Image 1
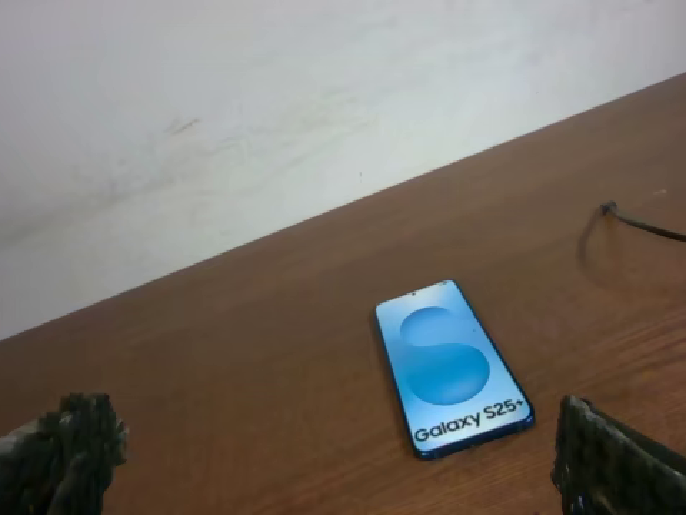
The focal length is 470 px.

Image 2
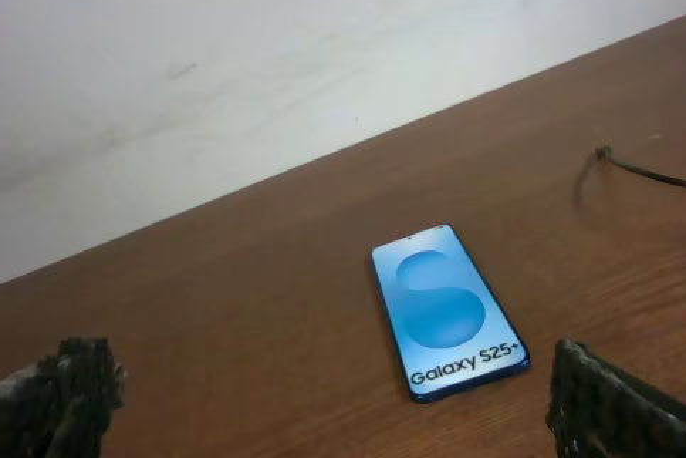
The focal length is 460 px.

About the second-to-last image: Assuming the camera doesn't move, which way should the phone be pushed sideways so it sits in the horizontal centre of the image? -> left
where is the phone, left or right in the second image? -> right
